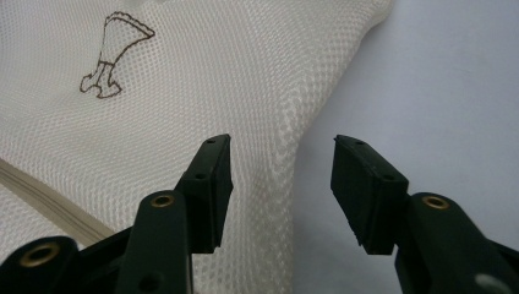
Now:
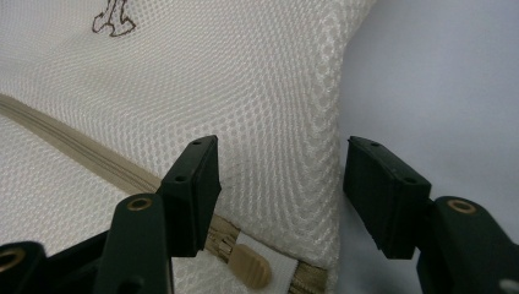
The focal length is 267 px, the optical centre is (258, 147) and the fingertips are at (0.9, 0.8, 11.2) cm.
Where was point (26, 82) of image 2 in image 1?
[10, 140]
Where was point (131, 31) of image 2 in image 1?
[117, 94]
